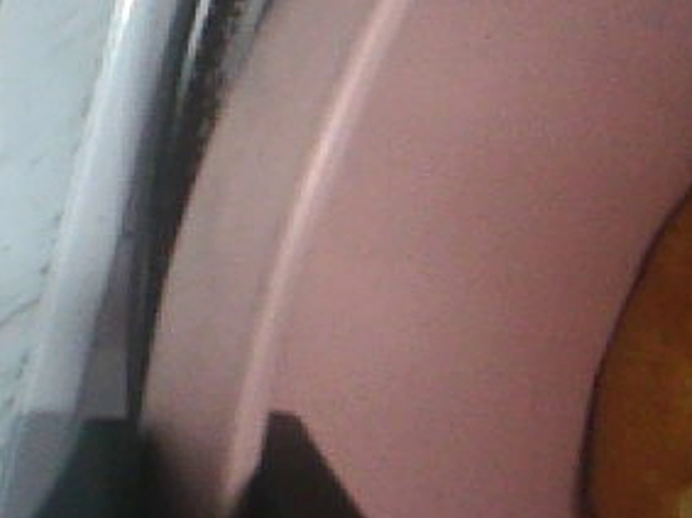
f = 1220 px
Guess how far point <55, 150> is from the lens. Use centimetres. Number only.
13.2

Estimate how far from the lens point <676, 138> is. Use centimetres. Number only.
17.5

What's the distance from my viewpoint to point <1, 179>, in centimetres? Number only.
13.9

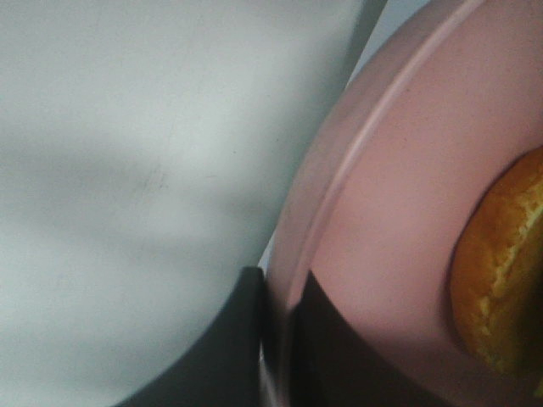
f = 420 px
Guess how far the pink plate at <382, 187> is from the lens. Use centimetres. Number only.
11.9

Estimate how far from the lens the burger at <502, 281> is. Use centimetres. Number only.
13.4

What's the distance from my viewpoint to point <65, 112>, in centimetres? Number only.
15.4

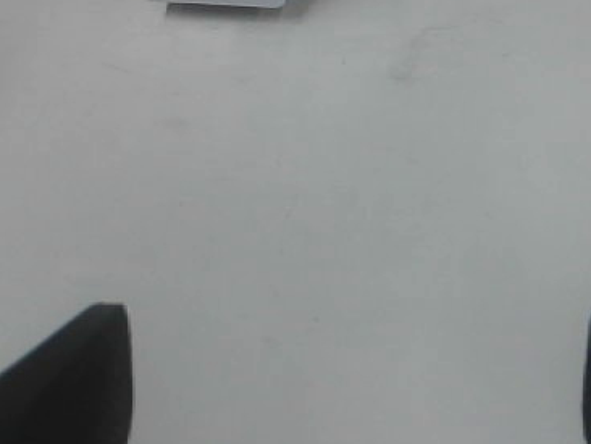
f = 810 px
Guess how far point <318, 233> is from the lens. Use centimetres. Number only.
42.7

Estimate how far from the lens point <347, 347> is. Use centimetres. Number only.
38.5

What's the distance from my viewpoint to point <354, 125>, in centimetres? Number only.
47.1

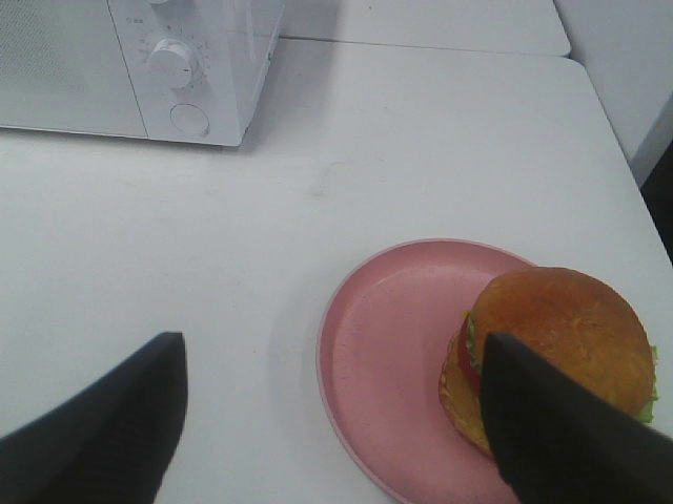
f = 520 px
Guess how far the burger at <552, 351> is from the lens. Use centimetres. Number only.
28.1

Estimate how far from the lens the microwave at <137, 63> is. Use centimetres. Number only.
45.8

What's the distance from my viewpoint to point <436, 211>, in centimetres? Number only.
49.0

